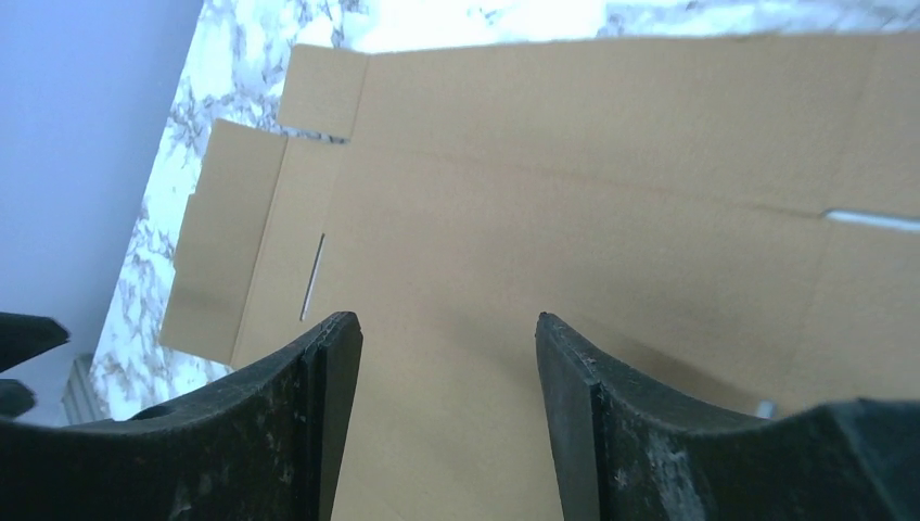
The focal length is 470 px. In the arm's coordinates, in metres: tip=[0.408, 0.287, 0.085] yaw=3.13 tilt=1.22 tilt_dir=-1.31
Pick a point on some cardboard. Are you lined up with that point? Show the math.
Cardboard: pixel (599, 181)
Going straight down, the gripper lands at: (547, 338)
Offset right in the picture ≈ 0.030 m
Offset up in the picture ≈ 0.062 m
Picture right, in the arm's axes = (cos(yaw), sin(yaw)) = (cos(3.13), sin(3.13)) = (-1.000, 0.012)
Picture up, in the arm's axes = (-sin(yaw), cos(yaw)) = (-0.012, -1.000)
Move = offset right · picture right + offset up · picture up = 0.030 · (-1.000, 0.012) + 0.062 · (-0.012, -1.000) = (-0.031, -0.062) m
New position = tip + move = (0.408, 0.287) + (-0.031, -0.062) = (0.377, 0.225) m
Length of the move = √((-0.031)² + (-0.062)²) = 0.069 m
Lined up (within 0.02 m)? 0.069 ≥ 0.02, so no
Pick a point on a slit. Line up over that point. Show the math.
Slit: pixel (315, 270)
Going straight down, the gripper lands at: (547, 338)
Offset right in the picture ≈ -0.167 m
Offset up in the picture ≈ 0.055 m
Picture right, in the arm's axes = (cos(yaw), sin(yaw)) = (cos(3.13), sin(3.13)) = (-1.000, 0.012)
Picture up, in the arm's axes = (-sin(yaw), cos(yaw)) = (-0.012, -1.000)
Move = offset right · picture right + offset up · picture up = -0.167 · (-1.000, 0.012) + 0.055 · (-0.012, -1.000) = (0.166, -0.057) m
New position = tip + move = (0.408, 0.287) + (0.166, -0.057) = (0.574, 0.230) m
Length of the move = √(0.166² + (-0.057)²) = 0.176 m
Lined up to begin with (within 0.02 m)? 0.176 ≥ 0.02, so no
